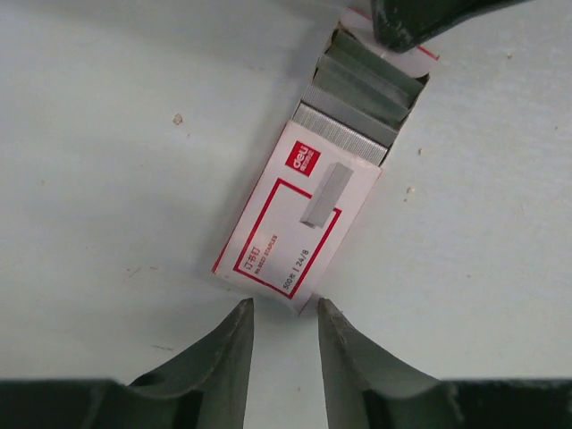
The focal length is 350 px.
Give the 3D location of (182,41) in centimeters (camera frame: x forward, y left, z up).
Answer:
(12.3, 3.8, 6.2)

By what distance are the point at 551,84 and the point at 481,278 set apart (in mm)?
75

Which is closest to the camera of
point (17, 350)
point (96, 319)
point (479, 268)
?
point (17, 350)

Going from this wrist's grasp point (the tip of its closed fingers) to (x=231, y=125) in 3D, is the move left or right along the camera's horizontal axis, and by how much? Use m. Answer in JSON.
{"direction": "left", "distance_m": 0.020}

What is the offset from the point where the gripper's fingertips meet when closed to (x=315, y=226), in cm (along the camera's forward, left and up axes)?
(-2.0, -1.1, 1.4)

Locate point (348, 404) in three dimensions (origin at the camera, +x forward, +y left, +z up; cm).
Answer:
(8.3, -1.4, -4.5)

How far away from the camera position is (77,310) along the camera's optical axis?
0.539 ft

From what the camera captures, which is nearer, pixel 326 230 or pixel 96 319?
pixel 326 230

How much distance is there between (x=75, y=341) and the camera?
0.170 meters

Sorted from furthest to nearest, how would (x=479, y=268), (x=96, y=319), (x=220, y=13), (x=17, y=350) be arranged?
(x=96, y=319)
(x=479, y=268)
(x=220, y=13)
(x=17, y=350)

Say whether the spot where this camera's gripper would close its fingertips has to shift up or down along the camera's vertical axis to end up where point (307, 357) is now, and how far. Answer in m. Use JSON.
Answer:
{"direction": "down", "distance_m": 0.047}

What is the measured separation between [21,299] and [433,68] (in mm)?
205

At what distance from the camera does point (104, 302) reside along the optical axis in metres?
0.161

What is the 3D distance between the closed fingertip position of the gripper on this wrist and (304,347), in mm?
44

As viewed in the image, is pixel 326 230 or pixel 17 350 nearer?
pixel 17 350

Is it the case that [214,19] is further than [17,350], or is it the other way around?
[214,19]

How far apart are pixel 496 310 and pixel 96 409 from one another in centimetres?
15.5

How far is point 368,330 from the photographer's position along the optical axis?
0.075m

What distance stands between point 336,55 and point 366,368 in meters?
0.095

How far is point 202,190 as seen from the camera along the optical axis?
14.0cm

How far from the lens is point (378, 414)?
2.49 inches

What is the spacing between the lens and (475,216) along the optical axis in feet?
0.440

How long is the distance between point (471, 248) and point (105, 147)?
151 millimetres

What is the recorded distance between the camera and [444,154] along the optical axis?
0.419 ft

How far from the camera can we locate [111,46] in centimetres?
12.5

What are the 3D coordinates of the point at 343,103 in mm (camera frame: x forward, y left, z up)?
(119, -19, 39)

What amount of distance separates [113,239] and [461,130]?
5.74 inches
